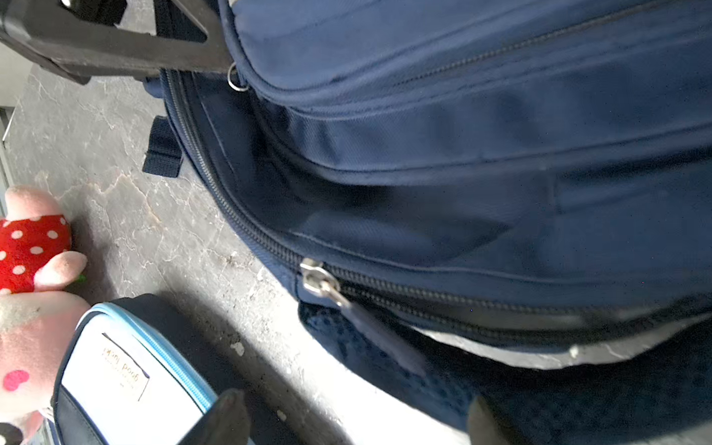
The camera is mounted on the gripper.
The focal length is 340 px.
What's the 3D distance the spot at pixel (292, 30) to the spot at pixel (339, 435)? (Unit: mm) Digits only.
196

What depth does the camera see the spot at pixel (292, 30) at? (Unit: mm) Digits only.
134

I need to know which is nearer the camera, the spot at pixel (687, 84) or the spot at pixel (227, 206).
spot at pixel (687, 84)

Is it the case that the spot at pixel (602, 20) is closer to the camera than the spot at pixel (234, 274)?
Yes

